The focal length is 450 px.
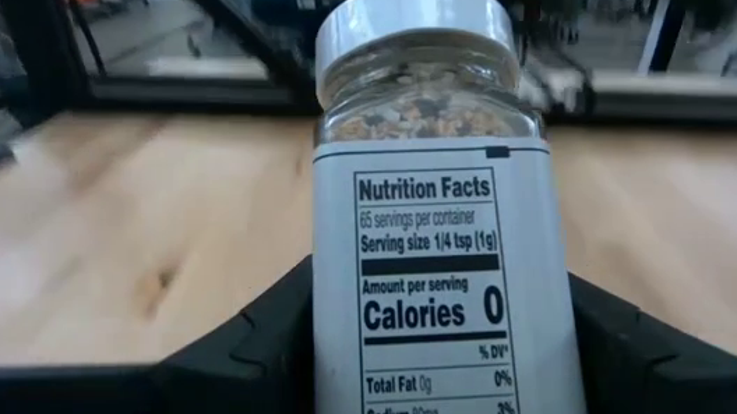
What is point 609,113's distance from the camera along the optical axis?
380 millimetres

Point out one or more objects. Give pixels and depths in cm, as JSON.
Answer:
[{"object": "white-capped spice bottle", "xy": [426, 233], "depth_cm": 7.2}, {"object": "white cap", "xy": [413, 9], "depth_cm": 8.2}]

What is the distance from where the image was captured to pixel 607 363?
70 millimetres

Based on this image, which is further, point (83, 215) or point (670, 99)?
point (670, 99)

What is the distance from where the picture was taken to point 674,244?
243 millimetres

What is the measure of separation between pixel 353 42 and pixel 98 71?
0.424m

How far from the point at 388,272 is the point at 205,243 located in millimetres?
194

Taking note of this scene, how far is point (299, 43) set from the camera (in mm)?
372

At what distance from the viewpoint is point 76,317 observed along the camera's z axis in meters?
0.198

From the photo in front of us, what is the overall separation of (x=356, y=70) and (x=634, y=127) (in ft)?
1.265

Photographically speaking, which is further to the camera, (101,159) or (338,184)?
(101,159)

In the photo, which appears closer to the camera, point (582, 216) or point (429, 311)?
point (429, 311)

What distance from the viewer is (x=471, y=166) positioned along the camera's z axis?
0.074 m

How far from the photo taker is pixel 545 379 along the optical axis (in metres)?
0.068

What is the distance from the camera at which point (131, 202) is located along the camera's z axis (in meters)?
0.277

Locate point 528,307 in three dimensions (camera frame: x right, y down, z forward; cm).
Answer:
(2.5, 1.6, 7.0)

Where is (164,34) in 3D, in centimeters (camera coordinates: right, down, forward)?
(-142.5, -120.9, 317.6)

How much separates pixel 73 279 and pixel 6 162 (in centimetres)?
16.6
